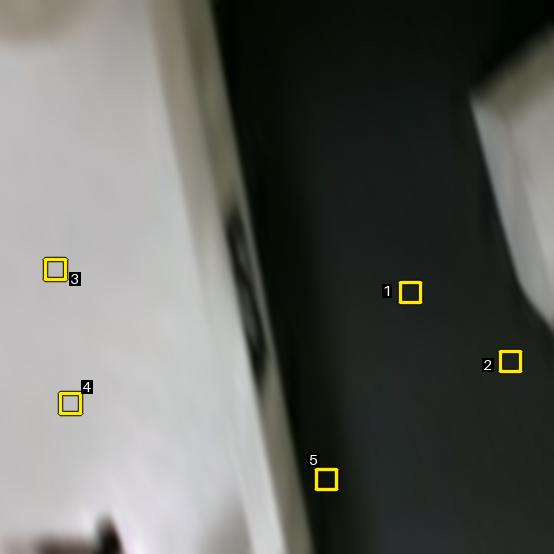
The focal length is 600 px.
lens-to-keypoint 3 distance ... 6 inches
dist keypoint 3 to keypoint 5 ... 3 inches
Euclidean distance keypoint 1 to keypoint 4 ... 3 inches
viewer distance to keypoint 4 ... 6 inches
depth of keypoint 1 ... 6 inches
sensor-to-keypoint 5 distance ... 6 inches
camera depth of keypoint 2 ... 6 inches
